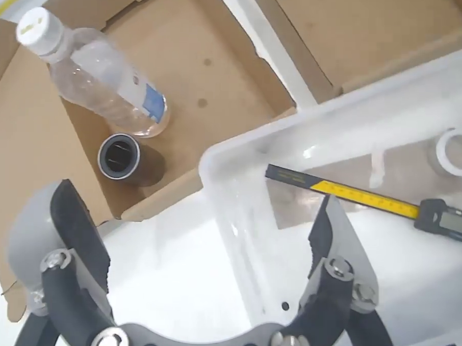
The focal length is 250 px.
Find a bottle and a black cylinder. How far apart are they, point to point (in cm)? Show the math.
Bottle: at (93, 74), depth: about 19.8 cm
Black cylinder: at (129, 167), depth: about 25.6 cm
Difference across the image: about 7.5 cm
Depth difference = 25.6 - 19.8 = 5.8 cm
Total distance = sqrt(difference across the image^2 + depth difference^2) = sqrt(7.5^2 + 5.8^2) = 9.5 cm
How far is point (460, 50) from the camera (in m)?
0.23
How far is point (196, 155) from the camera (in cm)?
31.3
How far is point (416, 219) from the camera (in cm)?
23.7
